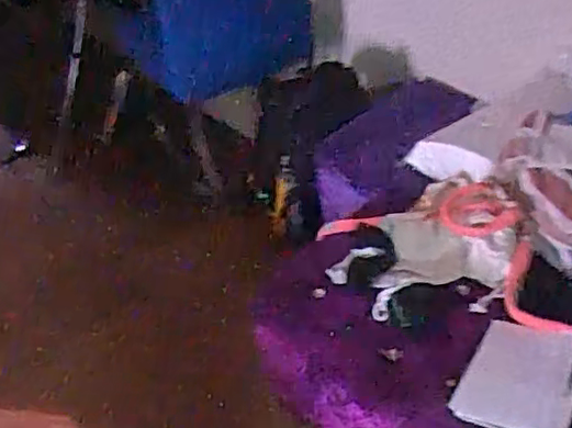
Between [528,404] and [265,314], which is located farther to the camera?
[265,314]

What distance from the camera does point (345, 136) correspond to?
5.390 feet

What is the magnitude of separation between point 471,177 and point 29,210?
791mm

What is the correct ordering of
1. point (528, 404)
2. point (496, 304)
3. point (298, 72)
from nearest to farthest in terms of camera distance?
point (528, 404) → point (496, 304) → point (298, 72)

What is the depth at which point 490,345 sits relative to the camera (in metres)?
1.115

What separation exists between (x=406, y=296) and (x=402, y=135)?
0.502 m

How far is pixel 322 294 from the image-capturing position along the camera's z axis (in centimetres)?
129.4

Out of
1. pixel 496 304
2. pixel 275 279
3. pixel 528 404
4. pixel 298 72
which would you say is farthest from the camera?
pixel 298 72

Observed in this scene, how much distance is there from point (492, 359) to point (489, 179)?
1.113 feet

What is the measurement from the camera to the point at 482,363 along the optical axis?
3.578 ft

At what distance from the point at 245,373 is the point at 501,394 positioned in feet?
1.616

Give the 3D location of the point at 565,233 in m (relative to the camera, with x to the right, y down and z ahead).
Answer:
(0.490, 0.034, 1.182)

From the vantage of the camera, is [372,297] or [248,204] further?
[248,204]

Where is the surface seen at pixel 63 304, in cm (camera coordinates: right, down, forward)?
(-41.1, 16.7, 130.4)

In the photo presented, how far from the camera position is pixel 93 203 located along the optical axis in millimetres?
1265

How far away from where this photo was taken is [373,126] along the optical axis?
1610 millimetres

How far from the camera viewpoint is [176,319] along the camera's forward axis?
4.381 feet

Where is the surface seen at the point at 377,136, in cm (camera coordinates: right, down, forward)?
(21.8, -18.5, 162.8)

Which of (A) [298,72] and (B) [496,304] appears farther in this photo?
(A) [298,72]

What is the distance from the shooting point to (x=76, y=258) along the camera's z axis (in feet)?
4.089

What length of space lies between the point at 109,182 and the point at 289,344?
454mm

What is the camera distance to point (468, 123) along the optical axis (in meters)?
1.425

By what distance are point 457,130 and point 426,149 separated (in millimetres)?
76
